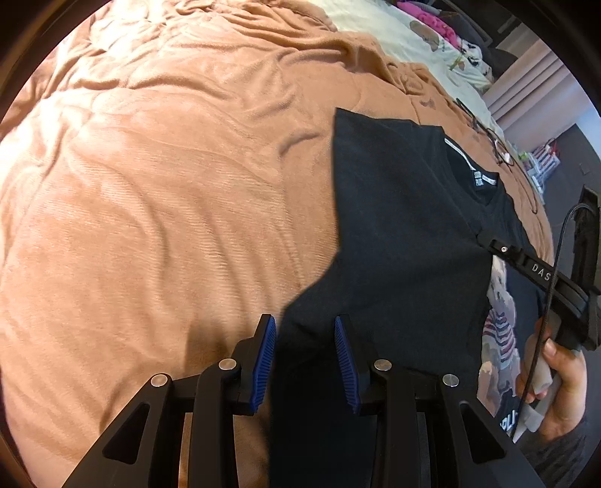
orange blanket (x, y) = (169, 210)
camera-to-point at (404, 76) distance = 10.3 in.
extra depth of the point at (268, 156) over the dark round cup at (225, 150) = No dark round cup in view.
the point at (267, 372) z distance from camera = 3.3 in.
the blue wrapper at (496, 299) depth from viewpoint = Not found.
